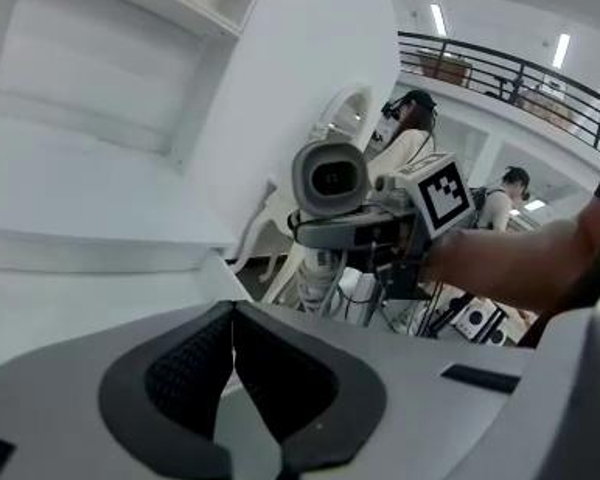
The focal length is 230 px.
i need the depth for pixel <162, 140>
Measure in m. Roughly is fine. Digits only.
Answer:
0.76
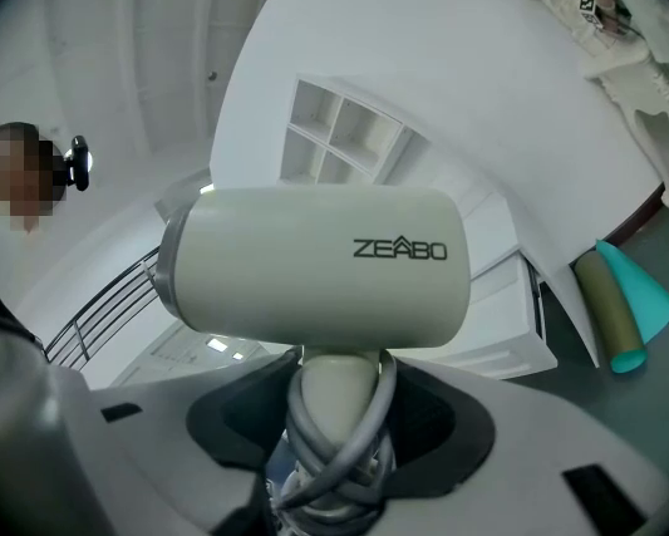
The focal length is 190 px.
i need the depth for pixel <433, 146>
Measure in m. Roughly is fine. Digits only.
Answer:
0.80
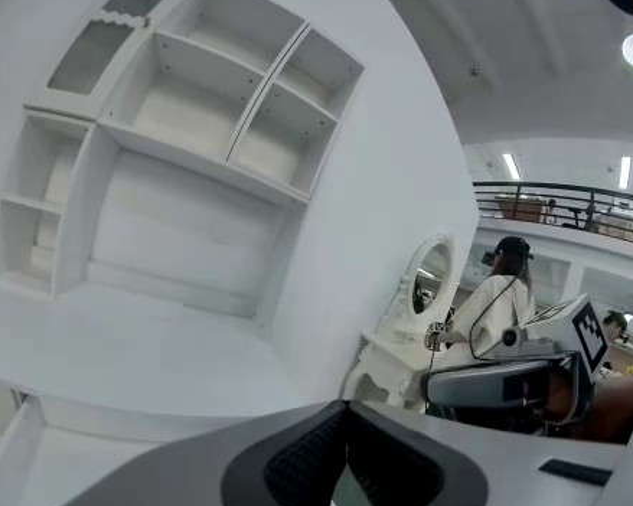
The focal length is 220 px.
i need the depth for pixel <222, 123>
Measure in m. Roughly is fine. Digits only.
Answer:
0.79
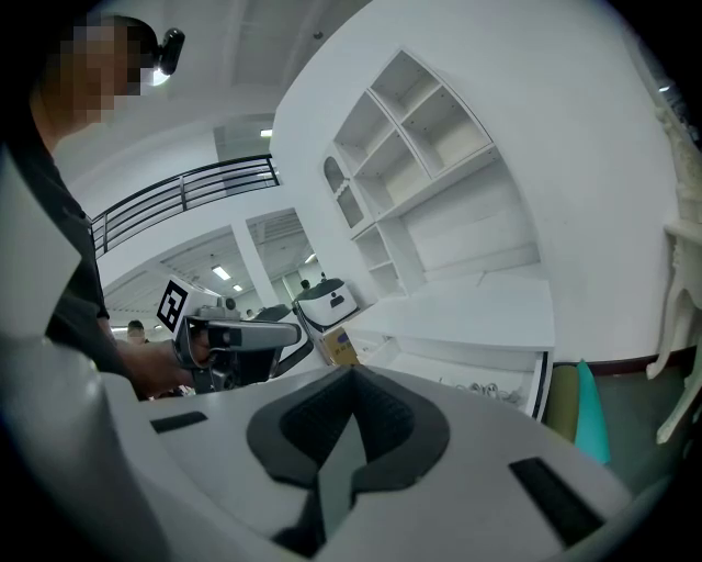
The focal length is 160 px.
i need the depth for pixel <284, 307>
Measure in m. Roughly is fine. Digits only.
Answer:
1.36
